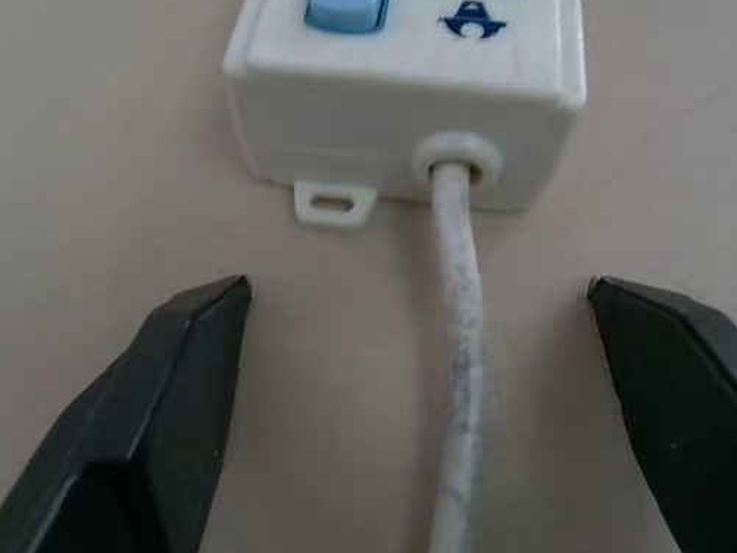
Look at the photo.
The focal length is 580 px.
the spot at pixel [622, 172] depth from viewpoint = 11.4 cm.
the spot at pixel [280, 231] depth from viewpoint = 10.9 cm.
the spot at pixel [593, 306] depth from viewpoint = 10.2 cm.
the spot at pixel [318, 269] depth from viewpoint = 10.6 cm.
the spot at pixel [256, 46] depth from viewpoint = 8.9 cm.
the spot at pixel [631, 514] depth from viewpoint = 8.6 cm.
